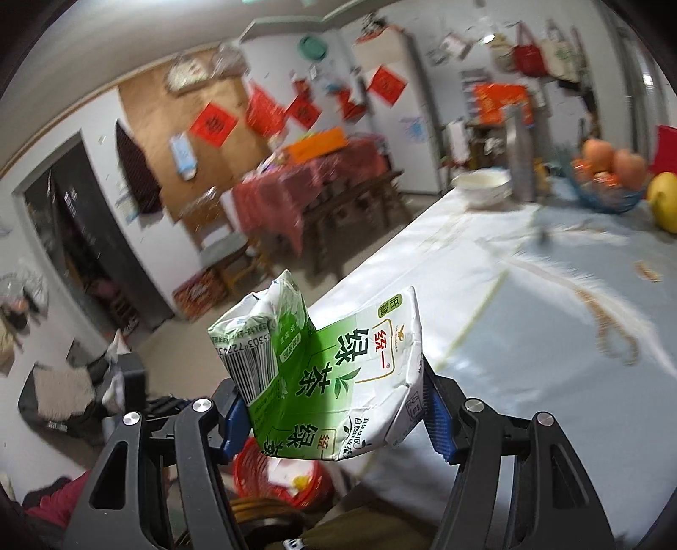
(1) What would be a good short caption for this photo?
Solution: Gripper holding a crushed tea carton
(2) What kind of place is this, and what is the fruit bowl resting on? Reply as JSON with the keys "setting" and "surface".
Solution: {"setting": "cluttered room in a home", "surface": "table with a grey and white covering"}
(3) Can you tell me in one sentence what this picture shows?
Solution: A two-jawed gripper holds a crumpled green-and-white carton with Chinese writing beside a covered table in a cluttered room with red decorations on the walls.
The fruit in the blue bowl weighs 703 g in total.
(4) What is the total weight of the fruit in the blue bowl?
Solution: 703 g
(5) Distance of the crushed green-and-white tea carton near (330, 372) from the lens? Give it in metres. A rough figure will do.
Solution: Roughly 0.1 m
